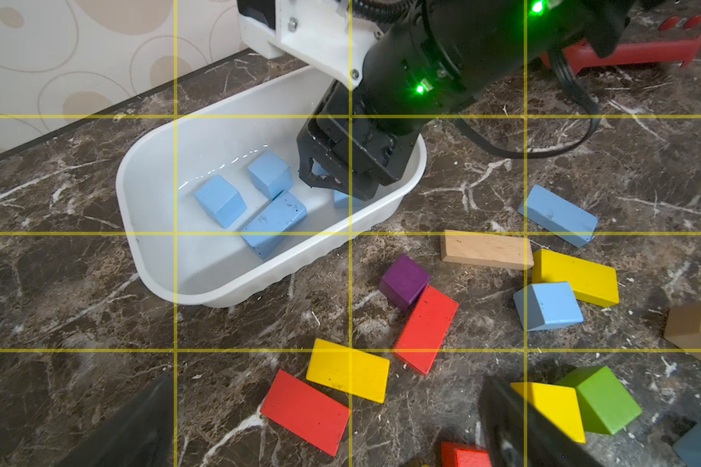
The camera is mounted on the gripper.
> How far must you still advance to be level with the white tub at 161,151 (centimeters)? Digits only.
21.4
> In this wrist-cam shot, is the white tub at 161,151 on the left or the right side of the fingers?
left
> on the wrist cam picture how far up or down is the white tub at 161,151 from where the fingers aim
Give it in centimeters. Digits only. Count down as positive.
-1.5
